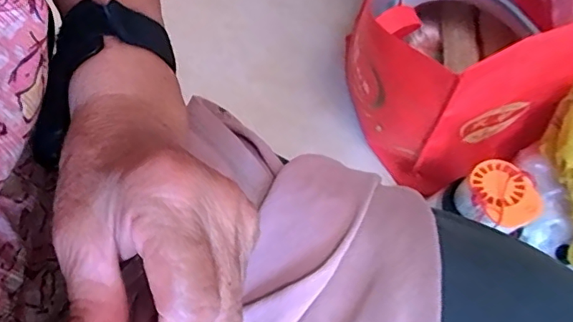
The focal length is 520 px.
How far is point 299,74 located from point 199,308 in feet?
2.506

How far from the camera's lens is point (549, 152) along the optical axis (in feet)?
2.091

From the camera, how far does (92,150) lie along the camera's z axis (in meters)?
0.192

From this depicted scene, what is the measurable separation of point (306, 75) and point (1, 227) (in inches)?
28.60

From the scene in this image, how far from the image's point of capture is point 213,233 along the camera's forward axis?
0.586 feet

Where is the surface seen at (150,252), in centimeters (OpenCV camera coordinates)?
(-4.5, 3.0, 16.6)

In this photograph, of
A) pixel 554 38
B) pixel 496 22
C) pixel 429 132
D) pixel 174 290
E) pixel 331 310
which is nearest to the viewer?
pixel 174 290

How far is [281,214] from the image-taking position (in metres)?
0.266

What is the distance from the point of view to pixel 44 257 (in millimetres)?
248

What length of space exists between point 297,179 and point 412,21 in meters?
0.343

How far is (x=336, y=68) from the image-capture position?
35.04 inches

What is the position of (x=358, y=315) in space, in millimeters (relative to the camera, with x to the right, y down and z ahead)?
(30, 68, 244)

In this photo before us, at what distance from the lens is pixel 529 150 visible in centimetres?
64.6

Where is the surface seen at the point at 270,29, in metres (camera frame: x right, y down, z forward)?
(-0.031, -0.231, 0.916)

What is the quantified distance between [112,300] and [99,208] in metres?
0.033

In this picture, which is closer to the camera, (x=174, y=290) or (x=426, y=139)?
(x=174, y=290)

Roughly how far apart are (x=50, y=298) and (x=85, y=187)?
0.095m

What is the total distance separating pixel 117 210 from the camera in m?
0.177

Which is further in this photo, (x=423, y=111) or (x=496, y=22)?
(x=496, y=22)

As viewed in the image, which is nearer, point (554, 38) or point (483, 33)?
point (554, 38)

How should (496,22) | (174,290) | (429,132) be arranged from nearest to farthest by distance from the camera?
(174,290) → (429,132) → (496,22)

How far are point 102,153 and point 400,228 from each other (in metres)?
0.145

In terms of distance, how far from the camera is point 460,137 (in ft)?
2.190
